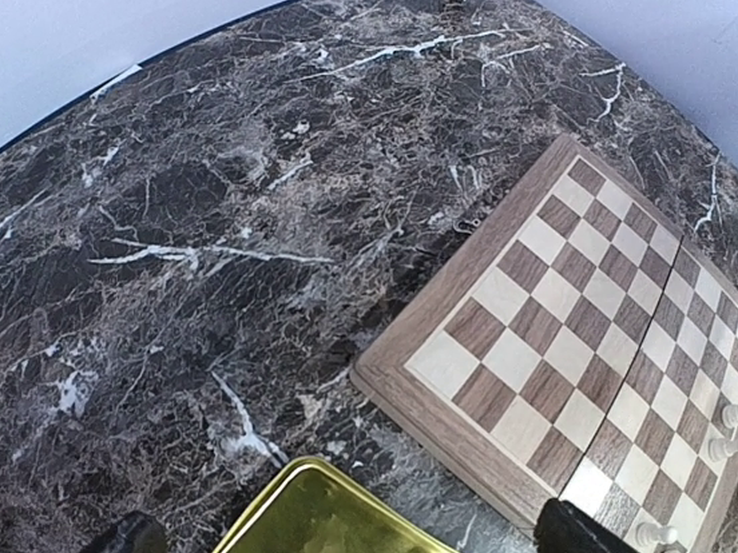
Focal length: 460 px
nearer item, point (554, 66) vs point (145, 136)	Point (145, 136)
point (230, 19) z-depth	445 mm
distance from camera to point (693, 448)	255 mm
